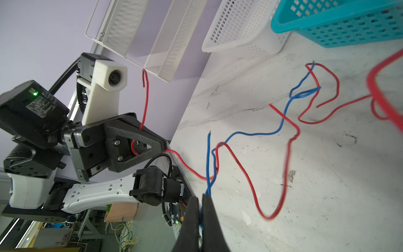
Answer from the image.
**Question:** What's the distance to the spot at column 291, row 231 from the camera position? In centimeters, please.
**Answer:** 20.6cm

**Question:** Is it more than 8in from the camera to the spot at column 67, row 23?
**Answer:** yes

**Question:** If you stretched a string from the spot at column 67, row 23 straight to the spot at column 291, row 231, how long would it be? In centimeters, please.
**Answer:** 78.1cm

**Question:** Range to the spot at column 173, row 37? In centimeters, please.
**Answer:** 57.8cm

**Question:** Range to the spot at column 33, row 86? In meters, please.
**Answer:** 0.185m

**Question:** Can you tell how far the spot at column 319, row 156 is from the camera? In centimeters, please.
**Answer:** 21.0cm

